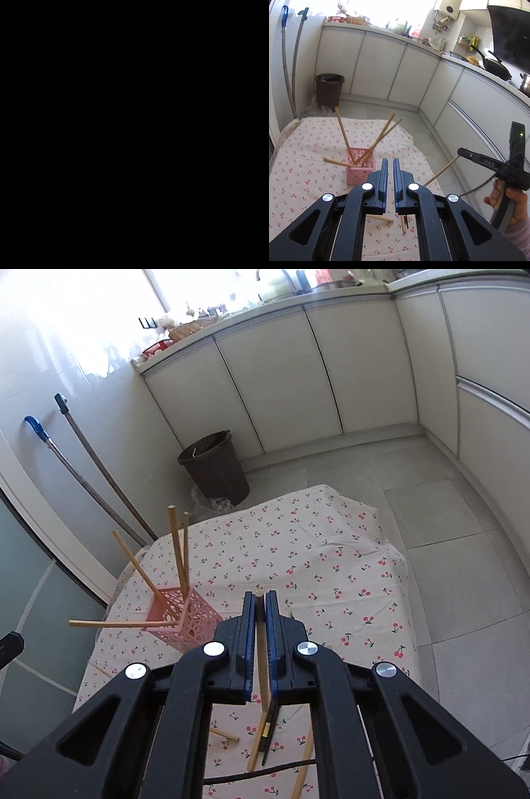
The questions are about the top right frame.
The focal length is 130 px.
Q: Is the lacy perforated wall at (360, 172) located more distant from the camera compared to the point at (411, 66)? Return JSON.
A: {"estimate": false}
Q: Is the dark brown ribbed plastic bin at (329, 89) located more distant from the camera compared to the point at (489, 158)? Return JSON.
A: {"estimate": true}
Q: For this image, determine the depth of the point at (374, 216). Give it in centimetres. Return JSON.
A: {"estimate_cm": 28.8}
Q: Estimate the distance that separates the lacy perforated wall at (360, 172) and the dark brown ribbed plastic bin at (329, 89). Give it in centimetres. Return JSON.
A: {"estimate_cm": 80.3}
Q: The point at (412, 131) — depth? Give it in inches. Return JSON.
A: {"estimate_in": 47.5}
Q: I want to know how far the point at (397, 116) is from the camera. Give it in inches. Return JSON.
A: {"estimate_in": 52.4}
